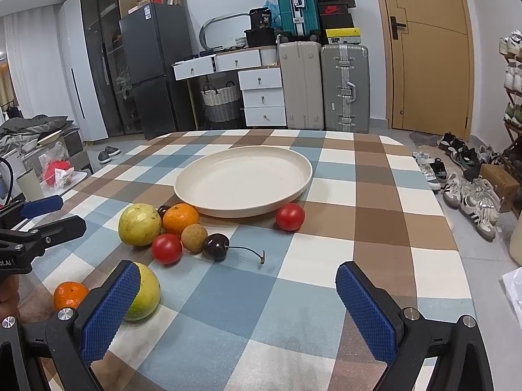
To slide the guava to the horizontal centre of the photo, which way should it move, right or left?
Answer: right
Turn this picture through a half turn: is the guava then on the left or right of it?
Answer: right
